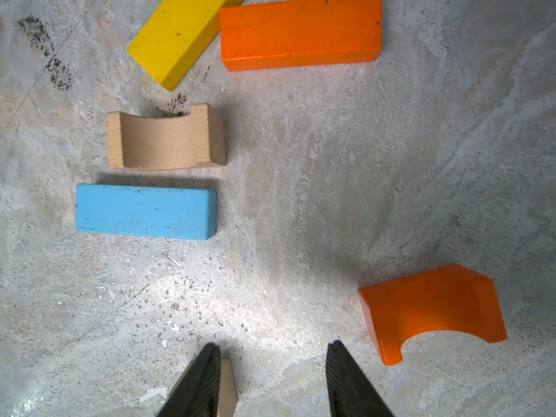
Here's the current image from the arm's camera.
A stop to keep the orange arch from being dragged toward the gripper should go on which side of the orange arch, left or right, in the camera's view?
left

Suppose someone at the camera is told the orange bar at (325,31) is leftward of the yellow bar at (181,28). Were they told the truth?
no

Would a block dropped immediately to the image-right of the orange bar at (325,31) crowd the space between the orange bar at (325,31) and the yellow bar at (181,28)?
no

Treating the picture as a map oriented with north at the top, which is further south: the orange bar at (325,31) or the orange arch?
the orange arch

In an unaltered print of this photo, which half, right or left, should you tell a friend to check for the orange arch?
right

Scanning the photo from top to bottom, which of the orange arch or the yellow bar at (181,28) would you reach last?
the orange arch

